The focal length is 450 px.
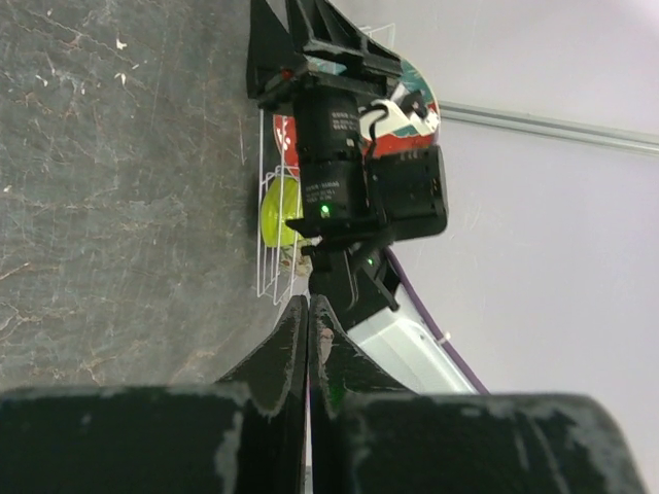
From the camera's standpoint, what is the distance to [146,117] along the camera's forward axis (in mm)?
384

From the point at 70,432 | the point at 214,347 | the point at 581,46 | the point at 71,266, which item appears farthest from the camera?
the point at 581,46

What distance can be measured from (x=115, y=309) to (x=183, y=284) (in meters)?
0.110

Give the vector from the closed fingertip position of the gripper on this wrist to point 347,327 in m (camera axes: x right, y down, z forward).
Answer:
(0.022, 0.050, 0.231)

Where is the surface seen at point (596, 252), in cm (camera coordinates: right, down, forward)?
(50.3, 1.1, 85.1)

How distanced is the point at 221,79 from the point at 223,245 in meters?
0.209

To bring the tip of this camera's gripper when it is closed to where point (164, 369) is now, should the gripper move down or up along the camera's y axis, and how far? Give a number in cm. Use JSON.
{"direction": "down", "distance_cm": 12.6}

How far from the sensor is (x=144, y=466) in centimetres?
2.9

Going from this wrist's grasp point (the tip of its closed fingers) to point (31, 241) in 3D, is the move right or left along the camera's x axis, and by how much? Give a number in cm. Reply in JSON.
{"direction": "left", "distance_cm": 20.2}

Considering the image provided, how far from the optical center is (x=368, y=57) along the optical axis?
1.183 feet

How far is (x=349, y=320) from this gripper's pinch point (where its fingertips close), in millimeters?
235

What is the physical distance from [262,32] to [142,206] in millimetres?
189

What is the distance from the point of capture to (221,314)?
2.070 ft

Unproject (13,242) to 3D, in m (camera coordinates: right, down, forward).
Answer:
(-0.213, -0.003, 0.290)

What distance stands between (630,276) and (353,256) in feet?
2.320

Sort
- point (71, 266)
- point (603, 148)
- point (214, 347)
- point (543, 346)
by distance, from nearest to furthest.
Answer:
1. point (71, 266)
2. point (214, 347)
3. point (543, 346)
4. point (603, 148)

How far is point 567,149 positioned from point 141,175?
2.748ft

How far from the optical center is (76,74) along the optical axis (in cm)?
30.5

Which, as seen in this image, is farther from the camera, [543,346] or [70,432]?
[543,346]

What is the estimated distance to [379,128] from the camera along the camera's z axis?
1.436 feet

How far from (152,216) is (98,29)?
17.0 centimetres

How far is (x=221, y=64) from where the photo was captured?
474 mm

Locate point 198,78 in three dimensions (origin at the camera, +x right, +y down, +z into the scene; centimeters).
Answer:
(-13.3, -17.0, 44.3)

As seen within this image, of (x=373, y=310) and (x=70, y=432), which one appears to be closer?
(x=70, y=432)

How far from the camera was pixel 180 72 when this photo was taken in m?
0.413

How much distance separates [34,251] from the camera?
30.7cm

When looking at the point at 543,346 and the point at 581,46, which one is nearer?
the point at 581,46
